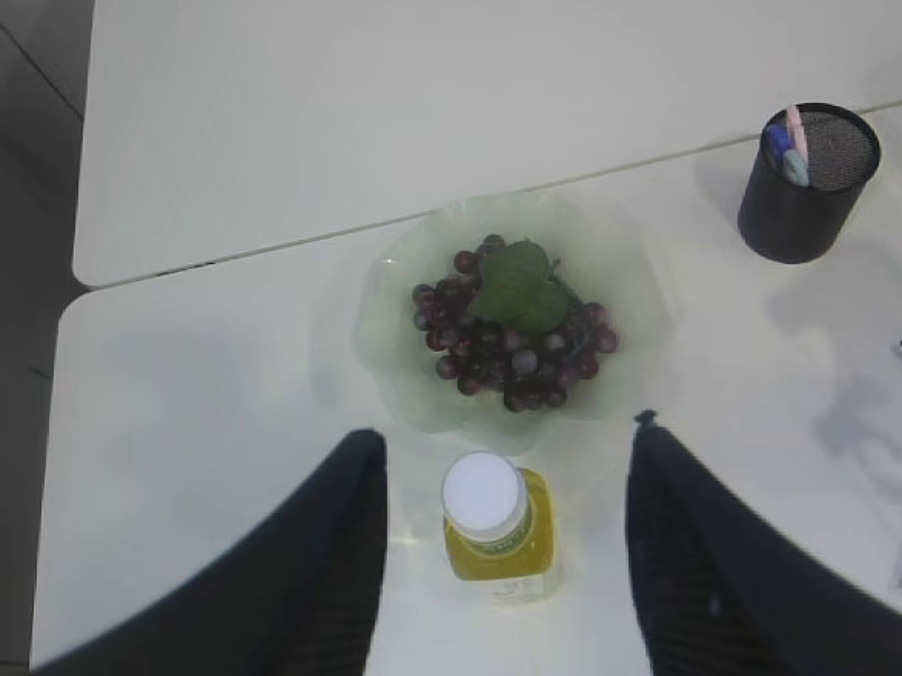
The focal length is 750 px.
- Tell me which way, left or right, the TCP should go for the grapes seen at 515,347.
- Right, I think.
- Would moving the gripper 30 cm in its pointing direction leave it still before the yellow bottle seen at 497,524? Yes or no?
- no
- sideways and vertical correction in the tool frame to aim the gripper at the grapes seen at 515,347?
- Move 1.3 cm to the right and 17.2 cm down.
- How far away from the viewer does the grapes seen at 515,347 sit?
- It's 56.1 cm away.
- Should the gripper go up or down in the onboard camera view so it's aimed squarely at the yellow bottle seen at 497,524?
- Down, in its own frame.
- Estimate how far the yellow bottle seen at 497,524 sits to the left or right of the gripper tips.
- Roughly 0.1 cm to the left.
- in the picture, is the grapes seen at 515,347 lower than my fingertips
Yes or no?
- No.
